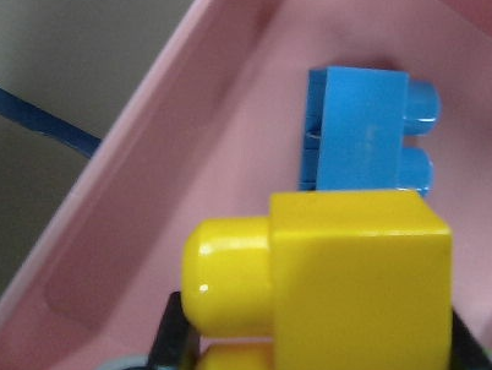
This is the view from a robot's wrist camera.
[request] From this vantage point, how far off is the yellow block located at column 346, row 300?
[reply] 11.9 cm
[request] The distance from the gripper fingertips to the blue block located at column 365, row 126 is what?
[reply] 10.6 cm
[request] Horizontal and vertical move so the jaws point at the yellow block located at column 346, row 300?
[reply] 0.4 cm right; 2.2 cm up
